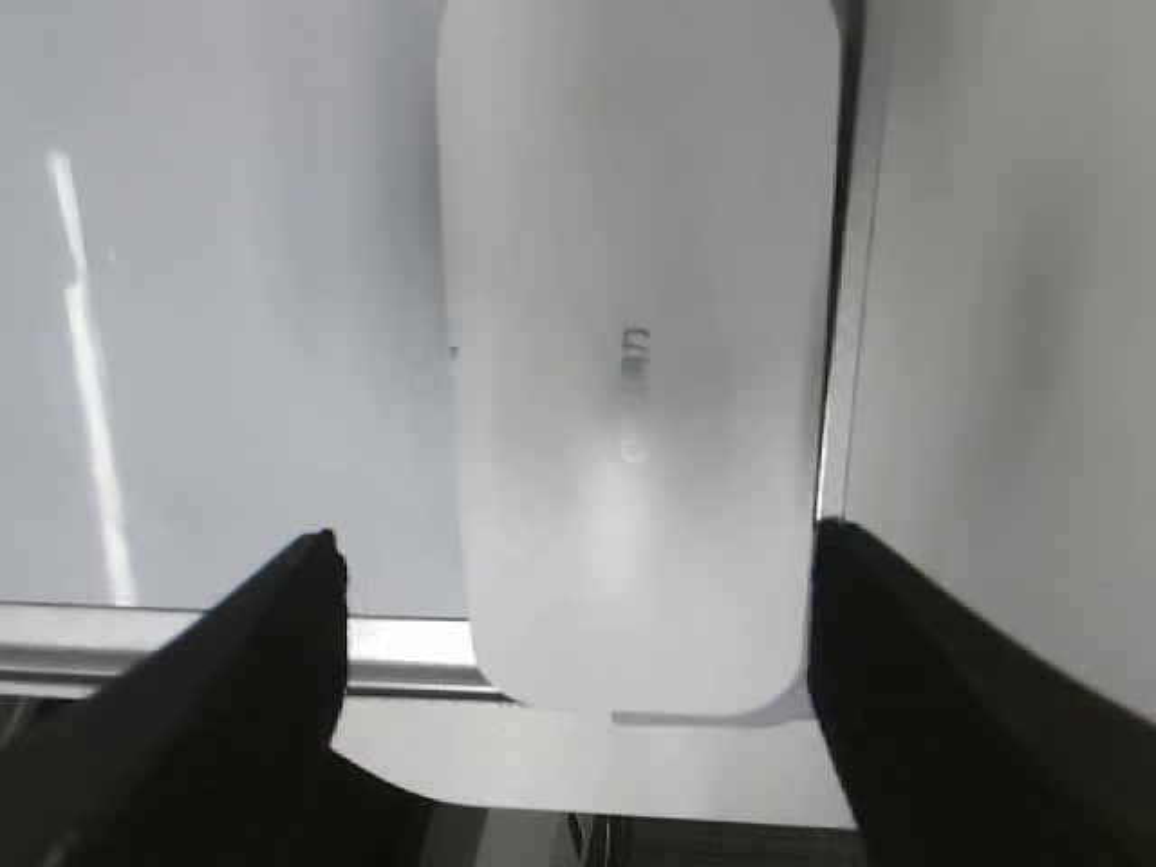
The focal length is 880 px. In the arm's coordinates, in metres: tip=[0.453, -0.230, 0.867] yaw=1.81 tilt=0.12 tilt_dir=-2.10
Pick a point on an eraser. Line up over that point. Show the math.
Eraser: at (633, 362)
Going straight down, the gripper lands at: (590, 443)
Error right in the image ≈ 0.008 m
Error up in the image ≈ 0.016 m
Image right, in the arm's axes = (cos(yaw), sin(yaw)) = (cos(1.81), sin(1.81)) = (-0.237, 0.972)
Image up, in the arm's axes = (-sin(yaw), cos(yaw)) = (-0.972, -0.237)
Move = error right × image right + error up × image up = 0.008 × (-0.237, 0.972) + 0.016 × (-0.972, -0.237) = (-0.017, 0.004) m
New position = tip + move = (0.453, -0.230) + (-0.017, 0.004) = (0.436, -0.226) m
Length of the move = √((-0.017)² + 0.004²) = 0.017 m
Lined up to begin with (within 0.02 m)? 0.017 < 0.02, so yes
